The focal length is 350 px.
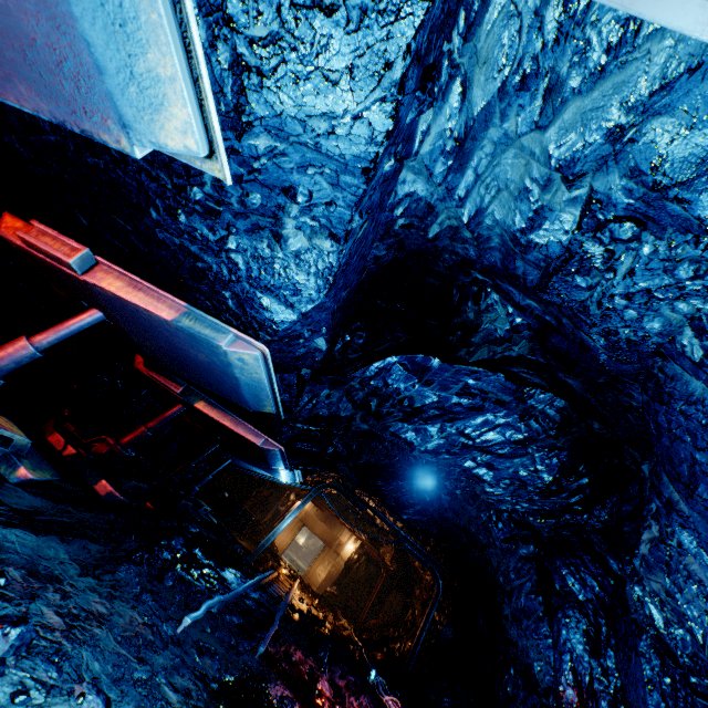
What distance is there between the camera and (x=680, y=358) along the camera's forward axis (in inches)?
101

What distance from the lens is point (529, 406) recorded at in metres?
4.55

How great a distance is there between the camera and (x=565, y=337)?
364cm

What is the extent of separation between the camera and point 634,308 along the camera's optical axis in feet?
8.58

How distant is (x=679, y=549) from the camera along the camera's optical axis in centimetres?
274

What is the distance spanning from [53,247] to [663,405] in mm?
5351

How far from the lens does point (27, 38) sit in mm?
1332

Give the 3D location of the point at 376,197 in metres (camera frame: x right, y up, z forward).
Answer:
(0.15, 1.06, 2.40)

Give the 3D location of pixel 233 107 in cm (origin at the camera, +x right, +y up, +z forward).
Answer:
(-50, 103, 149)

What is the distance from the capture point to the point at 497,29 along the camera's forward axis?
1.78m

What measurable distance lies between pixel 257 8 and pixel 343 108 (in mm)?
414

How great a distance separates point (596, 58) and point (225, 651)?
6.11 metres

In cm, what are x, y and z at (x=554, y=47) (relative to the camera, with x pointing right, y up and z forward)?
(99, 152, 175)

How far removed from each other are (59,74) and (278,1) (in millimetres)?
951

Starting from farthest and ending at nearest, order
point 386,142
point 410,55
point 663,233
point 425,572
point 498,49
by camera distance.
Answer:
point 425,572
point 663,233
point 498,49
point 386,142
point 410,55

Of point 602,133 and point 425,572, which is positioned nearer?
point 602,133

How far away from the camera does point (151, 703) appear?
2445mm

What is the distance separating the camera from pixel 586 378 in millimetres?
3818

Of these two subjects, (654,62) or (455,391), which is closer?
(654,62)

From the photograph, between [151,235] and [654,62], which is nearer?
[654,62]

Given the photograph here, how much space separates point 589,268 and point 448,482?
6541 mm

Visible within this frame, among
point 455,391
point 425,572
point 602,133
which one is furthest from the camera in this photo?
point 425,572

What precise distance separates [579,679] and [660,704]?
6.51 feet
